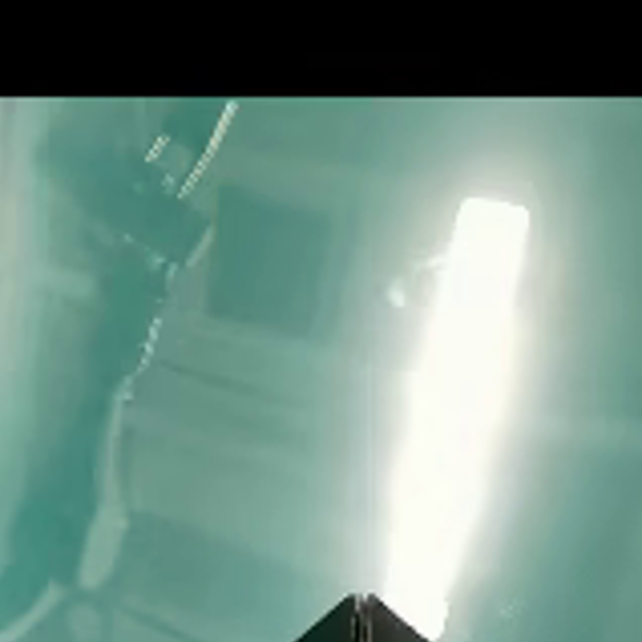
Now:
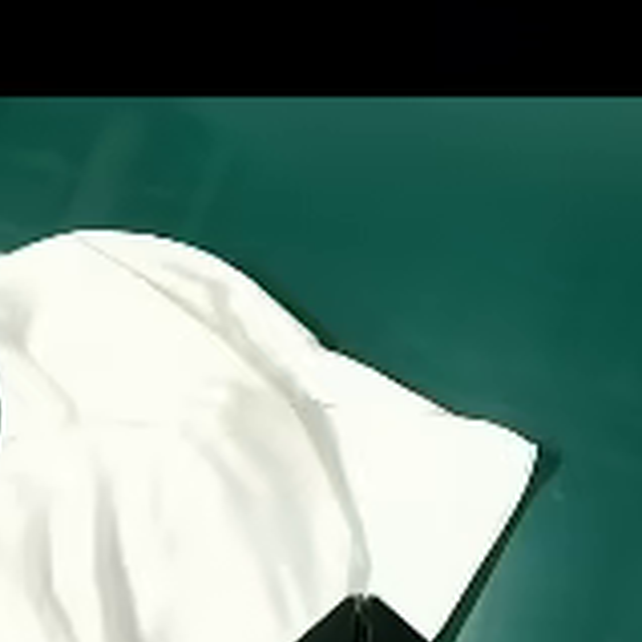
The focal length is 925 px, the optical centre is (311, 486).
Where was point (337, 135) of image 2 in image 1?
out of view
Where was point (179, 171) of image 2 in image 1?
out of view
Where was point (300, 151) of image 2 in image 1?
out of view
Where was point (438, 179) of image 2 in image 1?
out of view
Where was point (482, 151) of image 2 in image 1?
out of view
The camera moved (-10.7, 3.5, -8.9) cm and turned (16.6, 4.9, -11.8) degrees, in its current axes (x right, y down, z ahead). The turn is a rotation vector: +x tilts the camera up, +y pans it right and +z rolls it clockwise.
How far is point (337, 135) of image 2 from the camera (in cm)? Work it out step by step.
Match in image 1: out of view, so can't triangulate
Estimated depth ~ 50.6 cm
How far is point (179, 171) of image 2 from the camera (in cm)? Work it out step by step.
Match in image 1: out of view, so can't triangulate
Estimated depth ~ 54.1 cm
